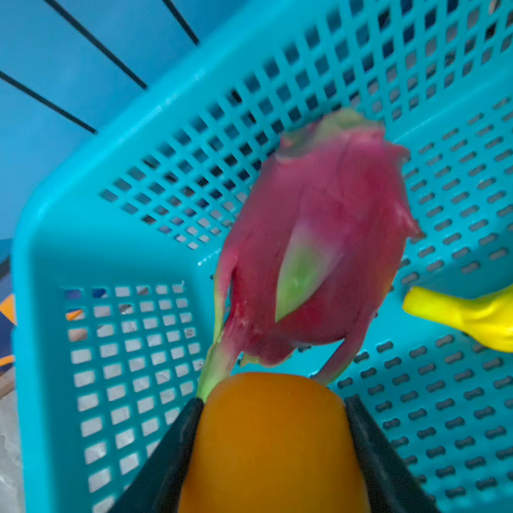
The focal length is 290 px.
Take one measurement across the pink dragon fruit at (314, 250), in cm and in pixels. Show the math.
Physical span ≈ 11.8 cm
Opposite edges: (254, 357), (383, 129)
Span in pixels = √((383 − 254)² + (357 − 129)²) = 262 px
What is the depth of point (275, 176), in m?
0.126
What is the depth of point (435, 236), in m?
0.170
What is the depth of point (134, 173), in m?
0.156
